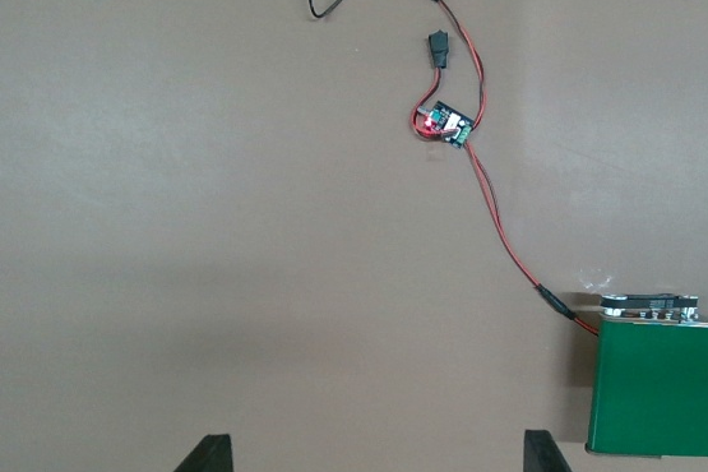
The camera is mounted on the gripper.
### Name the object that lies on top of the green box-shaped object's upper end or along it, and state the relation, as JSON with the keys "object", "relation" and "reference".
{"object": "black and metallic fitting", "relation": "on", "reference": "upper end of the green box-shaped object"}

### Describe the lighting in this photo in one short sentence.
The lighting is soft and somewhat dim, with faint shadows on the surface.

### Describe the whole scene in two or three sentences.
A small circuit board with red and black wires lies on a plain grey-brown surface. One pair of wires runs down to a green box-shaped object at the lower right, and another leads to a black connector. Two dark gripper tips show at the bottom edge.

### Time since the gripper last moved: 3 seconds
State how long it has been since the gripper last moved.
It has been 3 seconds since the gripper last moved.

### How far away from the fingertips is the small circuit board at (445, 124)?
My estimate: 450mm.

